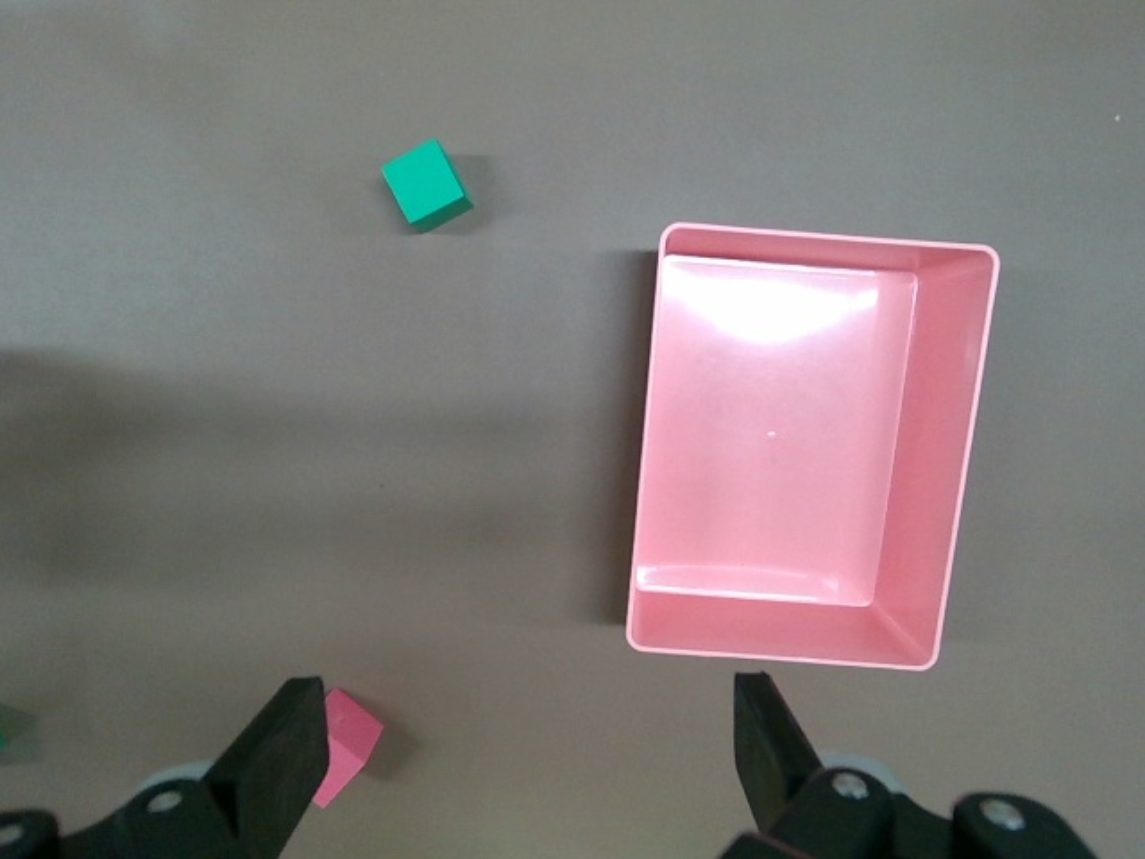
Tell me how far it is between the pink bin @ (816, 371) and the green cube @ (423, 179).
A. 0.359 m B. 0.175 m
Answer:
A.
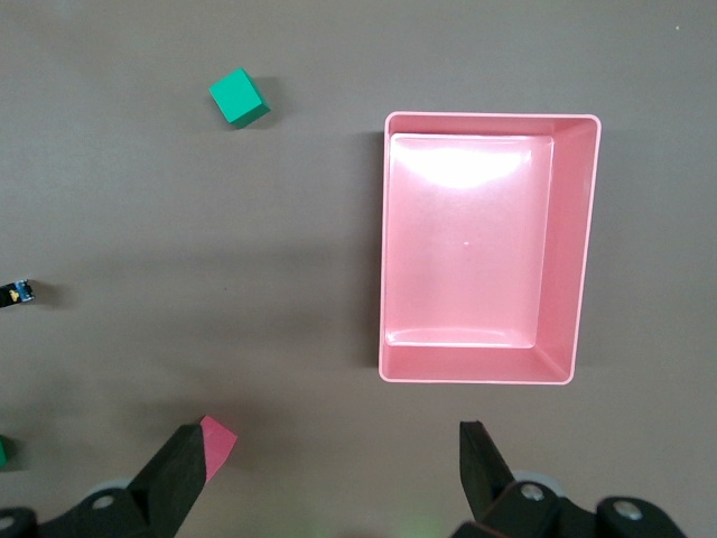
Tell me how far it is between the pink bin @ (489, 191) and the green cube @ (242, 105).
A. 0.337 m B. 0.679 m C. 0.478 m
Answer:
A.
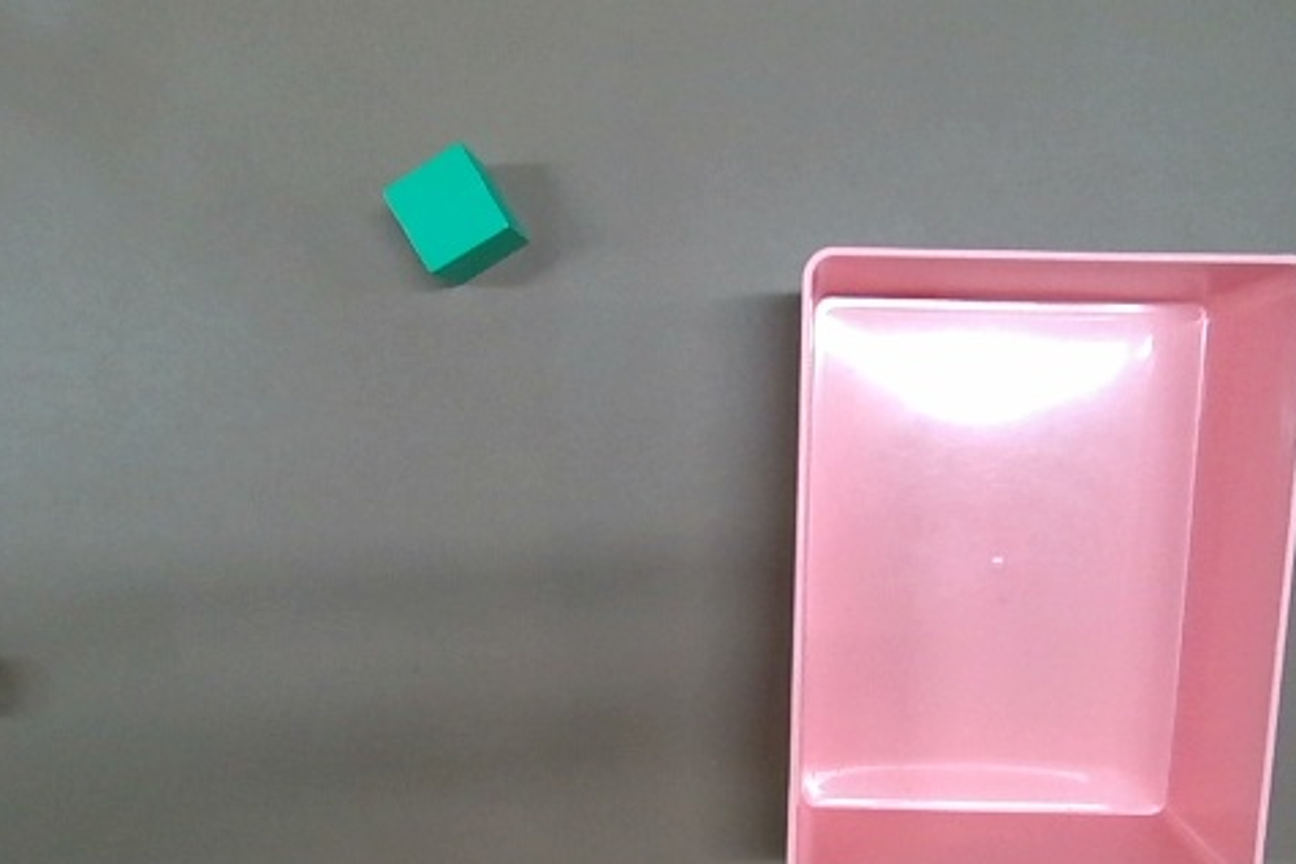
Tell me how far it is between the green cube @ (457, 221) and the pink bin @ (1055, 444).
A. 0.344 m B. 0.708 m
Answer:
A.
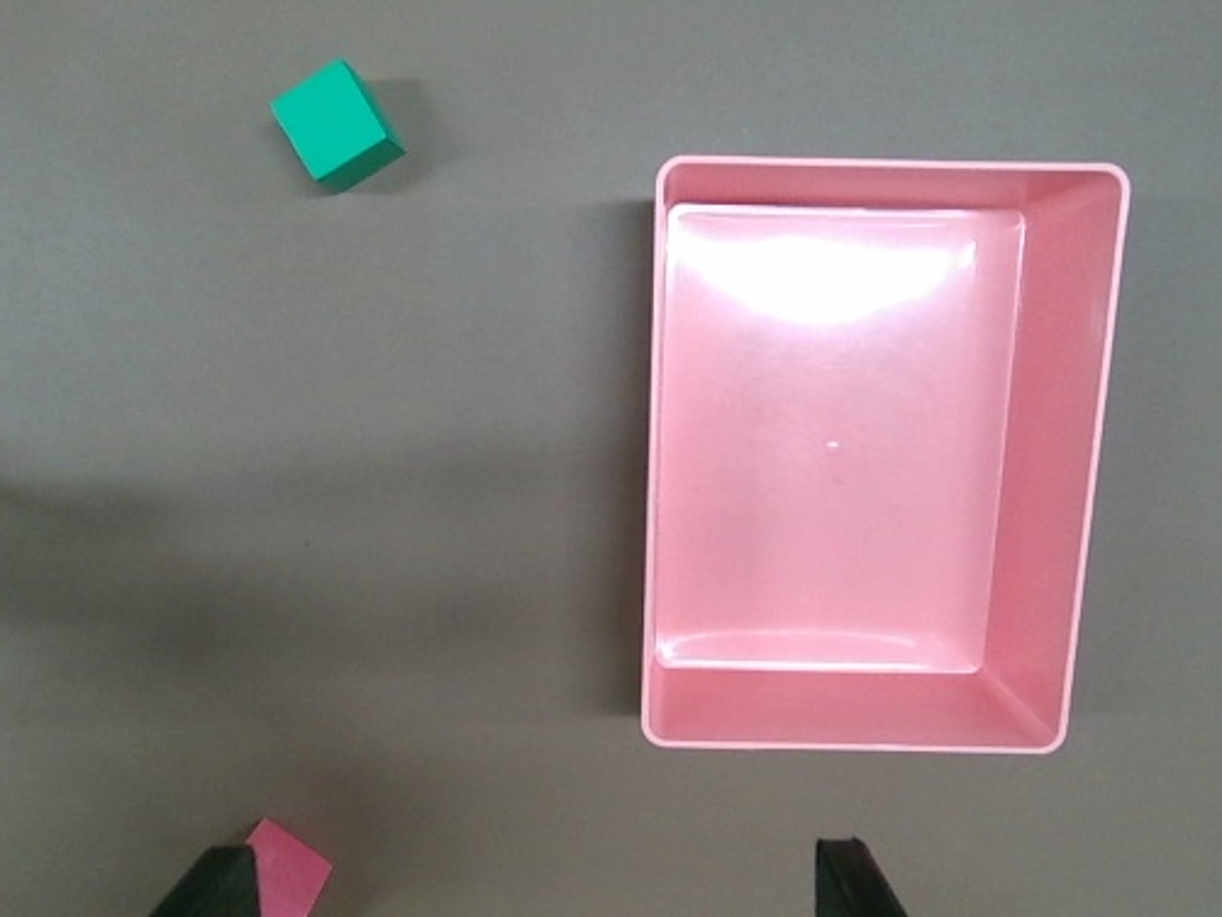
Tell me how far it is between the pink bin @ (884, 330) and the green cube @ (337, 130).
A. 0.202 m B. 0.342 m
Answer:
B.
